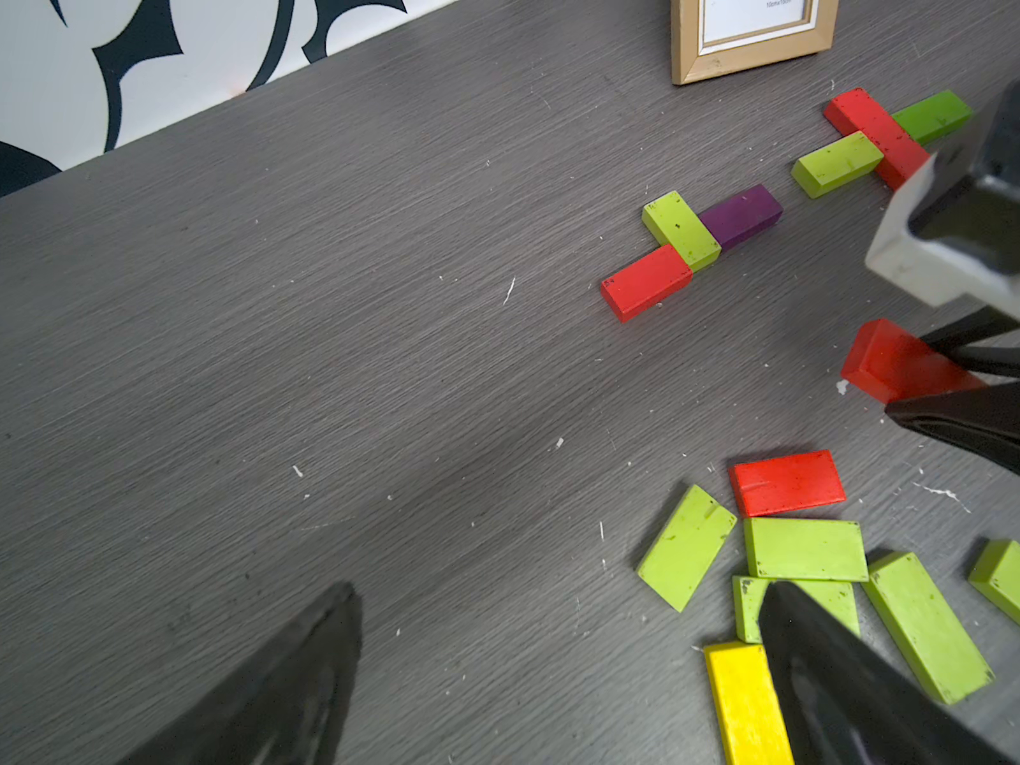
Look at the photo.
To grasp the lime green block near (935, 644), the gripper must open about 3.3 centimetres.
